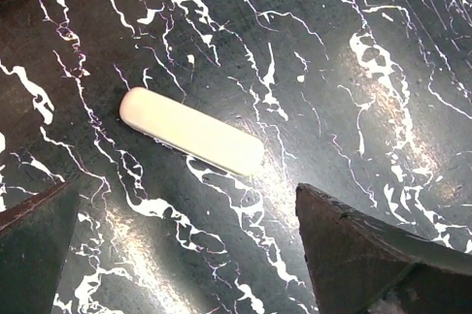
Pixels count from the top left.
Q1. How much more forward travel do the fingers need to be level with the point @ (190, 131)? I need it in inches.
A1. 3.5

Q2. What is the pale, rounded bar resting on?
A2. The pale bar is on a dark surface with white veins.

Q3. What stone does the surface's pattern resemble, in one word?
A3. Marble

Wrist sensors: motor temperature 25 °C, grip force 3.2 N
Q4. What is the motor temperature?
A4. 25 °C

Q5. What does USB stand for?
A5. Universal Serial Bus

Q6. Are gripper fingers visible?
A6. Yes, at the edges.

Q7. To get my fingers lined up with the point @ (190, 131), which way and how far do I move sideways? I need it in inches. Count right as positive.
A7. 0.1

